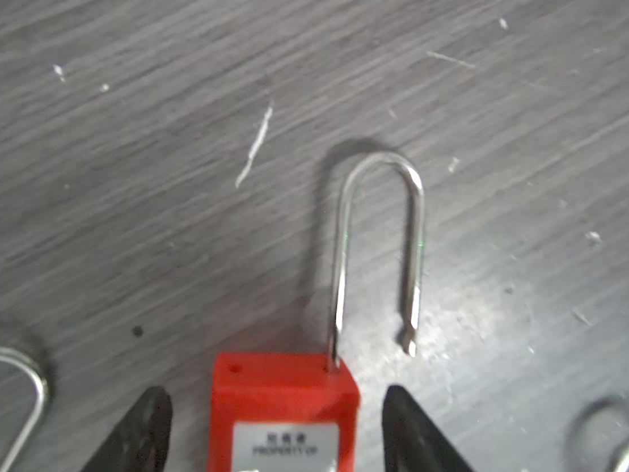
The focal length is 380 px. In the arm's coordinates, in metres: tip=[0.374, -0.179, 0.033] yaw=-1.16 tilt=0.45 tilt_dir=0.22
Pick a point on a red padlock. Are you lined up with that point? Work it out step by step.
Red padlock: at (282, 457)
Where the gripper would land: (266, 402)
Gap right in the image: about 0.003 m
Gap up in the image: about -0.015 m
Image right, in the arm's axes = (cos(yaw), sin(yaw)) = (cos(-1.16), sin(-1.16)) = (0.399, -0.917)
Image up, in the arm's axes = (-sin(yaw), cos(yaw)) = (0.917, 0.399)
Move = gap right * image right + gap up * image up = 0.003 * (0.399, -0.917) + (-0.015) * (0.917, 0.399) = (-0.013, -0.009) m
Goal = tip + move = (0.374, -0.179) + (-0.013, -0.009) = (0.361, -0.188) m
Distance to move = sqrt((-0.013)^2 + (-0.009)^2) = 0.016 m
Lined up (within 0.02 m)? 0.016 < 0.02, so yes
